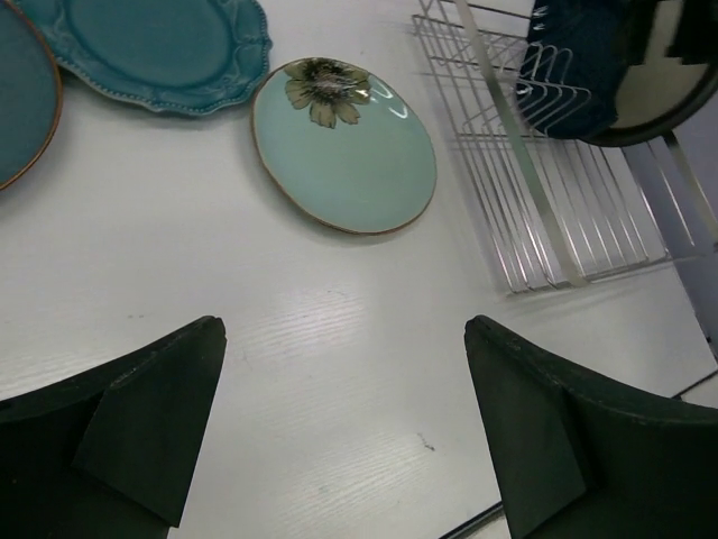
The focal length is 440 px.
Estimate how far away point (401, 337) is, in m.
0.413
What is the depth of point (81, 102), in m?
0.347
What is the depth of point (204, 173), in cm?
37.5
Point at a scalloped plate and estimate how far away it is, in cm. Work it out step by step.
Location: (183, 56)
Edge pixels: (56, 57), (267, 57)
Span in pixels = 267 - 56 = 211 px
True span ≈ 17.2 cm
Distance = focal length * true span / span in pixels = 440 * 17.2 / 211 = 35.9 cm
